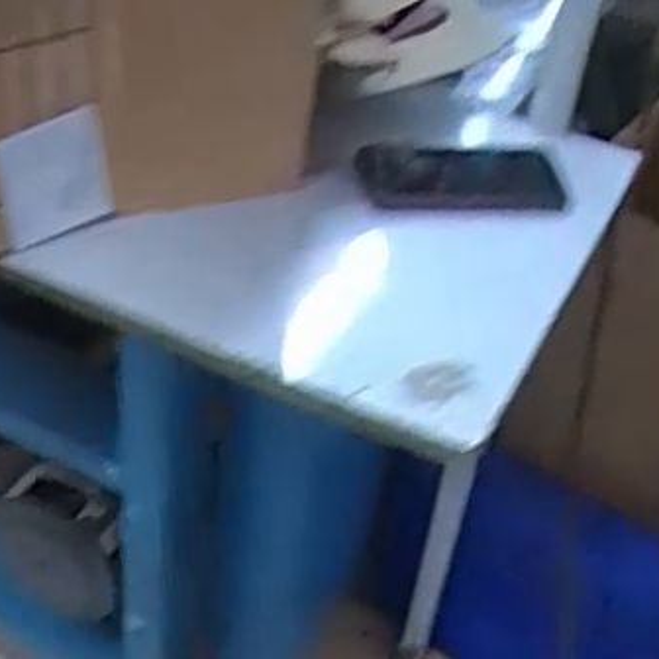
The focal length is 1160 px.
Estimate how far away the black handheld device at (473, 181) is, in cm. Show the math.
Opposite edges: (355, 174), (557, 176)
Physical size ≈ 16.2 cm
Size in the image = √((557 − 355)² + (176 − 174)²) = 202 px
Distance from the camera = focal length × physical size ÷ size in the image = 1160 × 16.2 ÷ 202 = 93.0 cm
